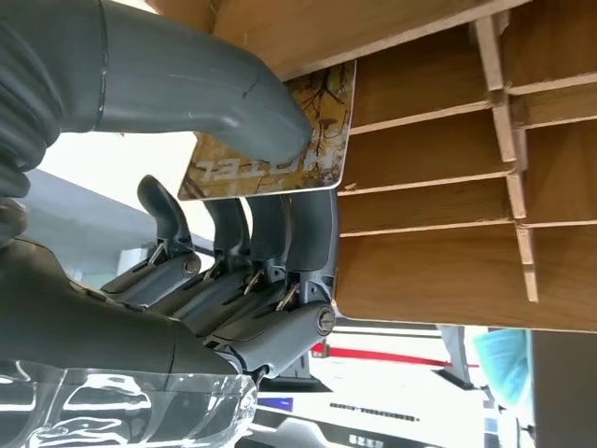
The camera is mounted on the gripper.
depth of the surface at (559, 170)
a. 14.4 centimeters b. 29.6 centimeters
a
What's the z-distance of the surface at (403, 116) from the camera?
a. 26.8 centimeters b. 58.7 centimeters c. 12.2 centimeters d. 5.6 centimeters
c
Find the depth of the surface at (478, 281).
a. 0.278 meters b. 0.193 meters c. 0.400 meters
b
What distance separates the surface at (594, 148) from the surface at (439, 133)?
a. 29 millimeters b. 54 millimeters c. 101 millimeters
b
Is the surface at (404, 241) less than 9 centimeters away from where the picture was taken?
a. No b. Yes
a
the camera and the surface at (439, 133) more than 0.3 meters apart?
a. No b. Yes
a
